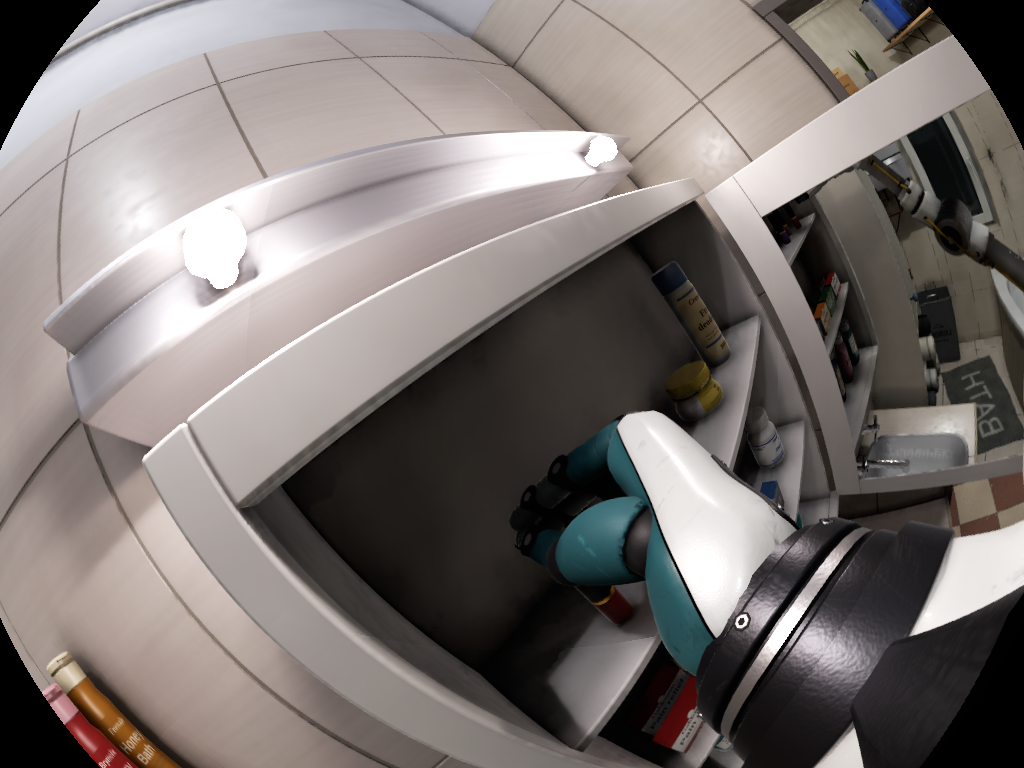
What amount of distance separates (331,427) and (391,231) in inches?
5.80

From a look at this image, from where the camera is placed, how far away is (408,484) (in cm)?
23.4

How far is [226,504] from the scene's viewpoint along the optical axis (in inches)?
2.46

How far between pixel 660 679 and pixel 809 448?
0.50 m

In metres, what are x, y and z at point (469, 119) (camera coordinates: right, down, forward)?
(-0.067, -0.420, 0.421)

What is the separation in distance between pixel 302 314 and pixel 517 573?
0.838ft

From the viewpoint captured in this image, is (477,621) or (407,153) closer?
(407,153)

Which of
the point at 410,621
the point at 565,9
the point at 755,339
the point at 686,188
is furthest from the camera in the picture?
the point at 565,9

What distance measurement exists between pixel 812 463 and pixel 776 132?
0.65 meters

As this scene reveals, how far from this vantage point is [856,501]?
601mm

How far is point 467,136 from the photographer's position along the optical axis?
19.2cm

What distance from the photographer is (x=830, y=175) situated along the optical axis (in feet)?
0.73

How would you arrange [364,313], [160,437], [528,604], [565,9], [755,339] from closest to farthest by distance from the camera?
[364,313], [160,437], [528,604], [755,339], [565,9]

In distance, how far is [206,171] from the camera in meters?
0.20

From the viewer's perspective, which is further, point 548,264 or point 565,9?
point 565,9

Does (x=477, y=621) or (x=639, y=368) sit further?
(x=639, y=368)

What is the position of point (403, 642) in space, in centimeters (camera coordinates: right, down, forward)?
(-5.2, 12.5, 12.5)

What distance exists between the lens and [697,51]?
362mm

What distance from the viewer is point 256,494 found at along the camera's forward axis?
69mm

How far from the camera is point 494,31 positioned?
54.8cm

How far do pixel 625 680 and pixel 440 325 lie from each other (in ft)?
0.70

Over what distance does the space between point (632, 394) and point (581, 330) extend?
0.10m

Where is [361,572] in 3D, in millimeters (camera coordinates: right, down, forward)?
(-105, 132, 196)
